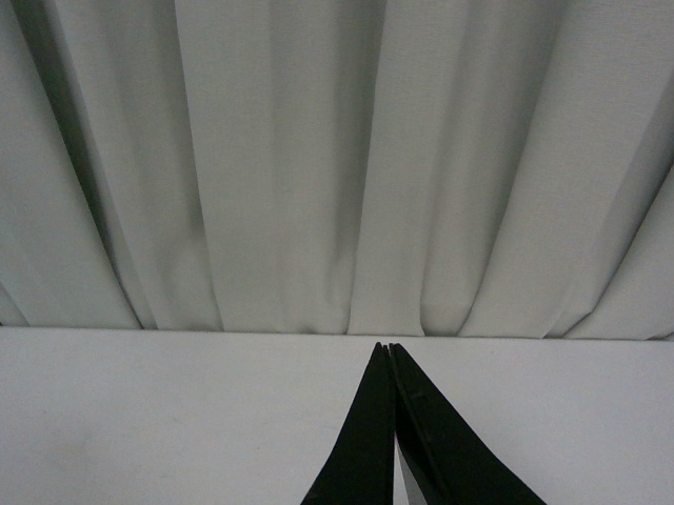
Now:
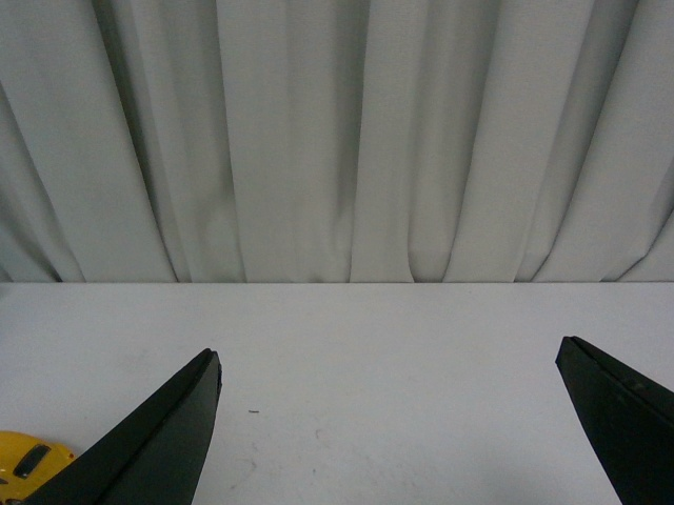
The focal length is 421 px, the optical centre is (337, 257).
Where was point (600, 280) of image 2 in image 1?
[647, 338]
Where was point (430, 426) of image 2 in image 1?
out of view
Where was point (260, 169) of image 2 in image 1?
[237, 208]
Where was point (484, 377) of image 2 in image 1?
hidden
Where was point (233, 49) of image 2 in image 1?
[197, 56]
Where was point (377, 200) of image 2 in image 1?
[385, 248]
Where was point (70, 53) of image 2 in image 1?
out of view
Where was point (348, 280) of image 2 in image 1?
[345, 332]
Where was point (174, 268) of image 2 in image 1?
[136, 313]
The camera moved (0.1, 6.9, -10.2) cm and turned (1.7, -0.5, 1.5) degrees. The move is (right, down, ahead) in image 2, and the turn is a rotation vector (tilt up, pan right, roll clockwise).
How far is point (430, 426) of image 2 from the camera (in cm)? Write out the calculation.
Match in image 1: out of view, so can't triangulate
Depth by eye ~ 39.2 cm
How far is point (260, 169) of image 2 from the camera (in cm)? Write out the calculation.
Match in image 1: (237, 208)
Lens distortion: small
Without the rotation = (237, 208) rotated by (-1.7, 0.5, -1.5) degrees = (240, 223)
Parallax in y = 223 - 169 = 54 px
Pixels from centre = 223 - 257 = -34 px
Depth = (focal length * move down - pixels from centre * move ahead) / parallax = (421 * 6.9 - (-34) * (-10.2)) / 54 = (2904.9 - 346.8) / 54 = 2558.1 / 54 = 47.4 cm
